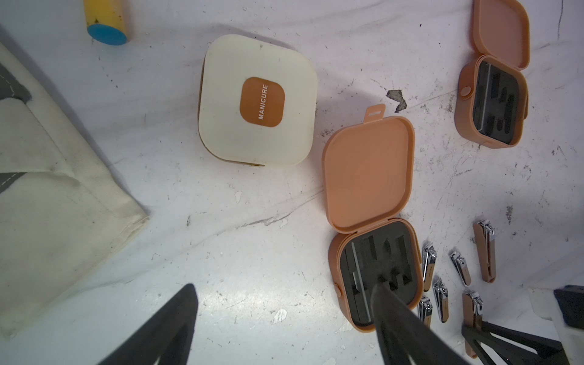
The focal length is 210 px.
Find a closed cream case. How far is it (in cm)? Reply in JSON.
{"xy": [257, 101], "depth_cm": 19.0}
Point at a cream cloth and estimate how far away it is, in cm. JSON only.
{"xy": [47, 190], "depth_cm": 16.6}
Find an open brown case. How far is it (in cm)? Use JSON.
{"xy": [368, 177], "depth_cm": 22.2}
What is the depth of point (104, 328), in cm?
18.1
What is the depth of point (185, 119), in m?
0.199
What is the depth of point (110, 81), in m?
0.183
